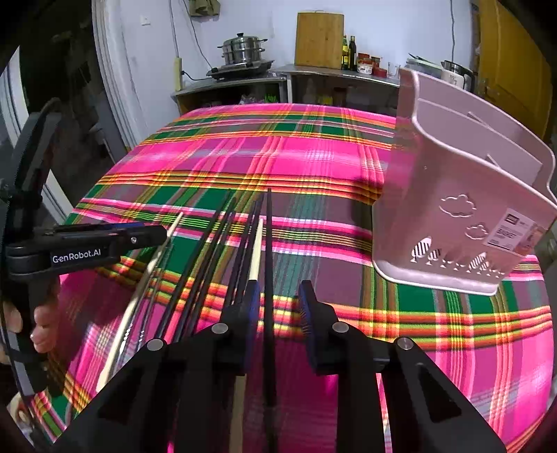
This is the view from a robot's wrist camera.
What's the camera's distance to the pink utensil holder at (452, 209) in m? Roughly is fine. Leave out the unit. 0.09
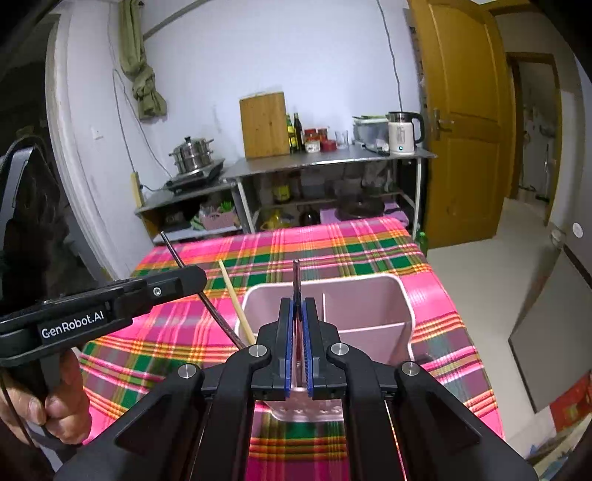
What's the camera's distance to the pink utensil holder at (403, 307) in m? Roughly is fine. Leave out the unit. 0.18
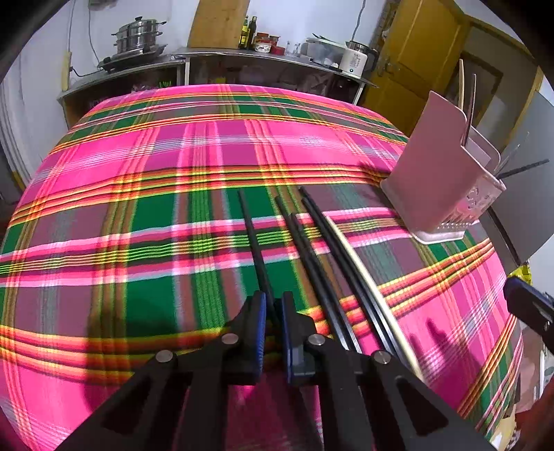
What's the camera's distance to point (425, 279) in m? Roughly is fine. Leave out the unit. 0.16
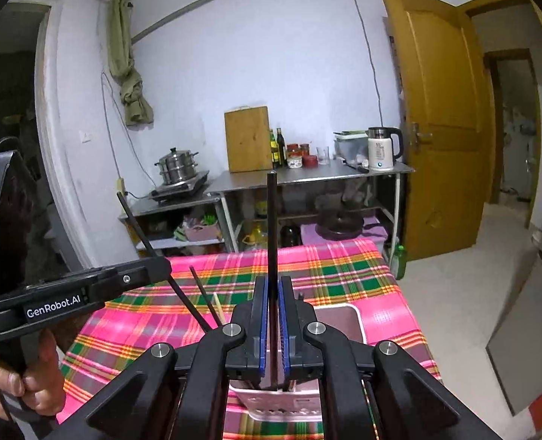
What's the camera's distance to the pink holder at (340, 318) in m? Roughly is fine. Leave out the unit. 0.25
